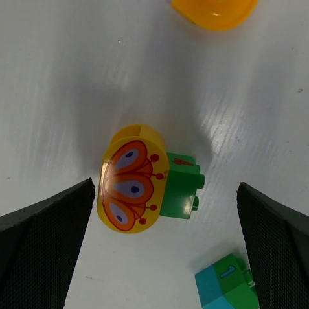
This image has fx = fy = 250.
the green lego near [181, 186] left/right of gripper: Right
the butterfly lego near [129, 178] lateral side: Left
